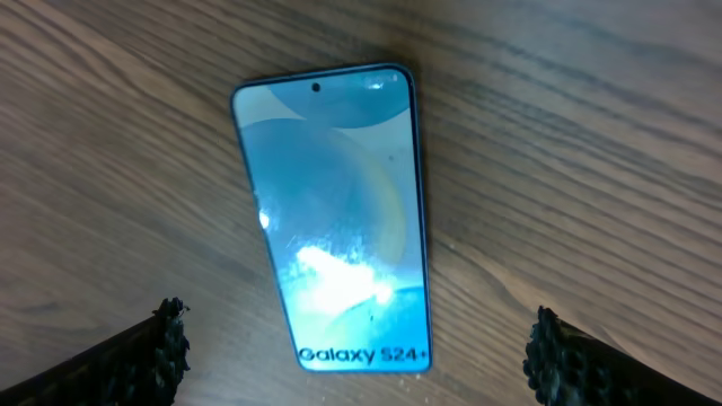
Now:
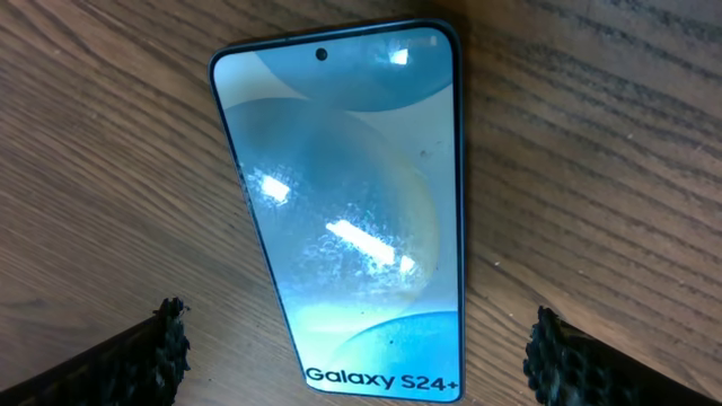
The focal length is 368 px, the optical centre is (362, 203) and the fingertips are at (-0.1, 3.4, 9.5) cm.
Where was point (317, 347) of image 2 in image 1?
[310, 328]
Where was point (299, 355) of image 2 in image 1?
[294, 338]
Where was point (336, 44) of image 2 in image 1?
[327, 80]
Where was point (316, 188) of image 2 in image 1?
[310, 190]
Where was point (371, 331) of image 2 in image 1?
[355, 309]
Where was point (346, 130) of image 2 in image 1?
[333, 143]
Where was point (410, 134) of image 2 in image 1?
[381, 144]
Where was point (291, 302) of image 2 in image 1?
[288, 289]
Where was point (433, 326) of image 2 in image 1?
[405, 301]
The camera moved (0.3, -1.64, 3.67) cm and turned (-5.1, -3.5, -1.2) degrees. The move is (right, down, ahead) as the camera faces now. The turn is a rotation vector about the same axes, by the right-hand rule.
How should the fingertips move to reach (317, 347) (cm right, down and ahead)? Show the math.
Match in image 1: (310, 328)
Lens distortion: small
Corrected for the turn = (310, 328) rotated by (5.1, 3.5, 1.2) degrees = (332, 291)
Disparity in y = 291 − 347 = -56 px
Pixels from centre = 291 − 203 = 88 px
Depth = (focal length × move down − pixels from centre × move ahead) ÷ disparity = (368 × (-1.64) − 88 × 3.67) ÷ (-56) = (-603.52 − 322.96) ÷ (-56) = -926.48 ÷ (-56) = 16.5 cm
Right of the camera = (x − centre x) × depth ÷ focal length = (317 − 362) × 16.5 ÷ 368 = -2.0 cm
Down from the camera = (y − centre y) × depth ÷ focal length = (347 − 203) × 16.5 ÷ 368 = 6.5 cm
From the fingertips = (right, down, depth) − fingertips = (-2.0, 6.5, 16.5) − (-0.1, 3.4, 9.5) = (-1.9, 3.1, 7.0) cm
Between the fingers? no
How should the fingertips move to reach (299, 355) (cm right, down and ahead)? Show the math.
Match in image 1: (294, 338)
Lens distortion: small
Corrected for the turn = (294, 338) rotated by (5.1, 3.5, 1.2) degrees = (316, 300)
Disparity in y = 300 − 355 = -55 px
Pixels from centre = 300 − 203 = 97 px
Depth = (focal length × move down − pixels from centre × move ahead) ÷ disparity = (368 × (-1.64) − 97 × 3.67) ÷ (-55) = (-603.52 − 355.99) ÷ (-55) = -959.51 ÷ (-55) = 17.4 cm
Right of the camera = (x − centre x) × depth ÷ focal length = (299 − 362) × 17.4 ÷ 368 = -3.0 cm
Down from the camera = (y − centre y) × depth ÷ focal length = (355 − 203) × 17.4 ÷ 368 = 7.2 cm
From the fingertips = (right, down, depth) − fingertips = (-3.0, 7.2, 17.4) − (-0.1, 3.4, 9.5) = (-2.9, 3.8, 7.9) cm
Between the fingers? no
